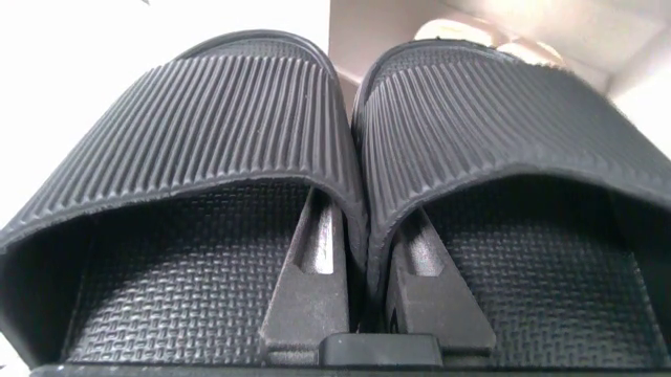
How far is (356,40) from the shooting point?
47.2 cm

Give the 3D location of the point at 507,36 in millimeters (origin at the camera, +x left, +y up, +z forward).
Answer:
(-251, 217, 491)

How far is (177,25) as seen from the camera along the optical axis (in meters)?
0.498

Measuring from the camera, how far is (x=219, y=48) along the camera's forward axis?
13.4 centimetres

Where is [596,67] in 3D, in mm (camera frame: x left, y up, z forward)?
(-378, 172, 490)

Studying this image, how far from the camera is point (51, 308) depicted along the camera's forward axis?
0.080m

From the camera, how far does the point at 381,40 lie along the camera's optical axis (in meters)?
0.473

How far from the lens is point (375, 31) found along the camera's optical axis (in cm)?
47.8

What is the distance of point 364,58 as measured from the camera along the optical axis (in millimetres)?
463

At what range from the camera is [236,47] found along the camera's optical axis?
13.6 centimetres

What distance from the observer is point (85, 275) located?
89 millimetres
